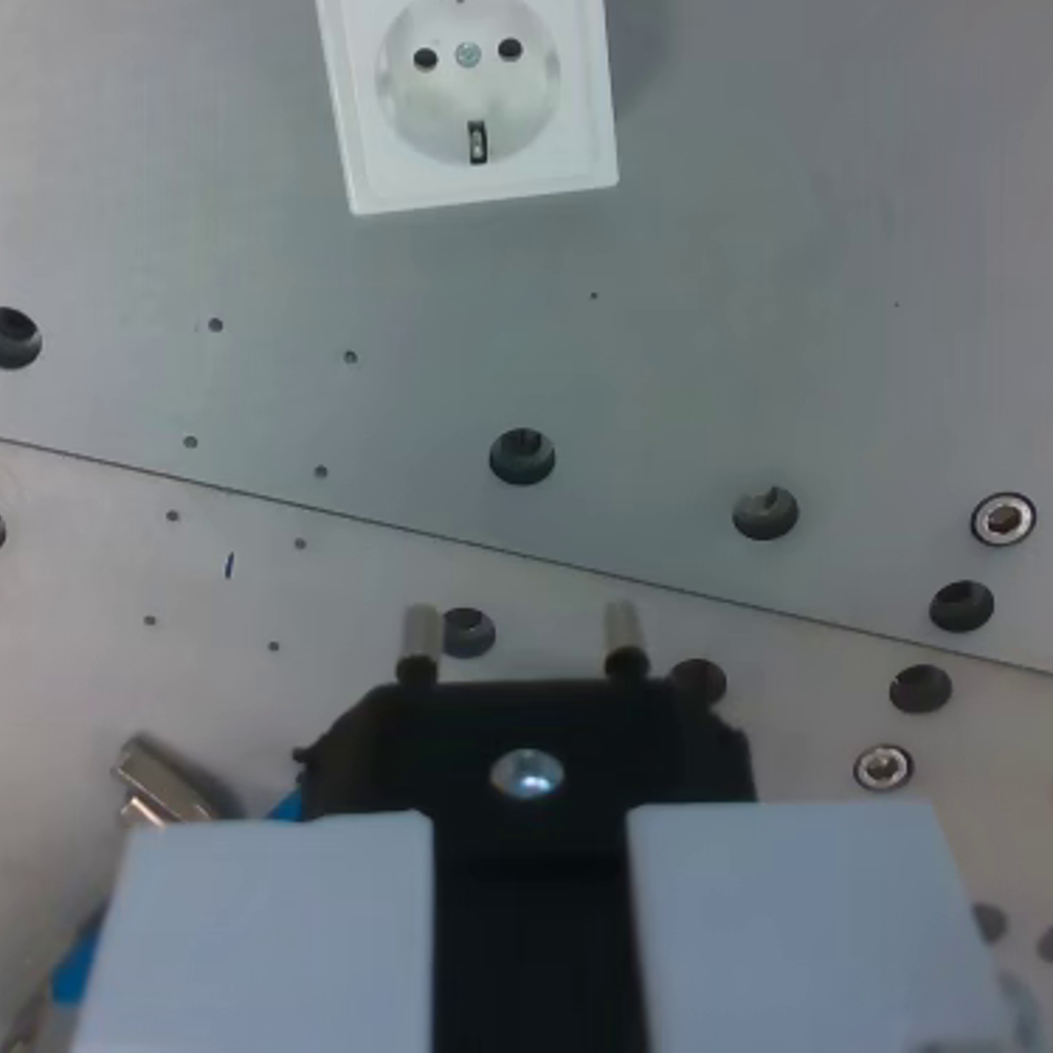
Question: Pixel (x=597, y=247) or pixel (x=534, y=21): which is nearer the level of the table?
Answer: Pixel (x=597, y=247)

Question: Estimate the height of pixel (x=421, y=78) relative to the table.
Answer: About 3.5 centimetres

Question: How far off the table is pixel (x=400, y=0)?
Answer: About 5.1 centimetres

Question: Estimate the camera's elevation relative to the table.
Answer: About 40.4 centimetres

